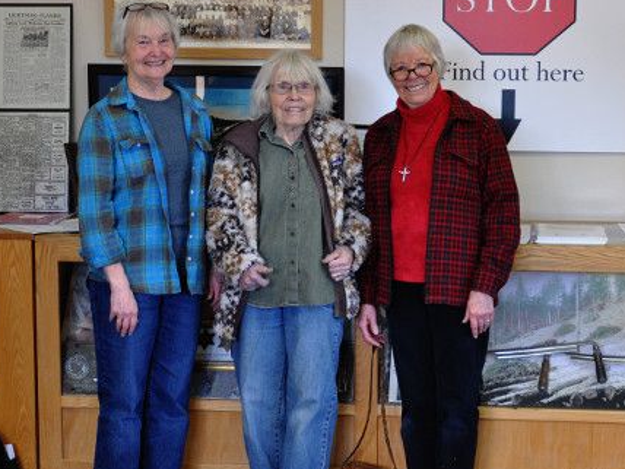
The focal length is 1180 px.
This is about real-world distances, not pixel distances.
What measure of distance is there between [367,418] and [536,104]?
3.87 feet

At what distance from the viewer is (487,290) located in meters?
3.15

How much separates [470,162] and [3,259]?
147cm

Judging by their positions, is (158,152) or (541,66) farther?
(541,66)

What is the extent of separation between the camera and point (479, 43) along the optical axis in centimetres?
386

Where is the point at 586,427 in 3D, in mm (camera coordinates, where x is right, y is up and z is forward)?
(828, -583, 3536)

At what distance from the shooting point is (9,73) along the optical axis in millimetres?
4095

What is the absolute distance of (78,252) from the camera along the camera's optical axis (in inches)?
142

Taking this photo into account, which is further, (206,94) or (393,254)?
(206,94)

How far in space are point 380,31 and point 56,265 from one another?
50.8 inches

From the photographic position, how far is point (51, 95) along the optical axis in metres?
4.09

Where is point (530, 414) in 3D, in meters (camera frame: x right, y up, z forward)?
(0.66, -0.54, 3.54)

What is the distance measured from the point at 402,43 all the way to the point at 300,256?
0.64m

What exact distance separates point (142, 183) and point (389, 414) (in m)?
1.05

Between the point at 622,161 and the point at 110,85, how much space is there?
1.75 meters

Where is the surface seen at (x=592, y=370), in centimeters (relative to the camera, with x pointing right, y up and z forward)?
(85, -41, 355)

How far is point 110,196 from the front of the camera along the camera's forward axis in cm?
318

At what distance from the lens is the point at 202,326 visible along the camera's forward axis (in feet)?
12.1

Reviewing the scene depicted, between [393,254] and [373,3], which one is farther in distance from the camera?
[373,3]

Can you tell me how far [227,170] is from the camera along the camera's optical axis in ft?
10.5

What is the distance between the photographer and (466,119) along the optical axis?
3175 mm
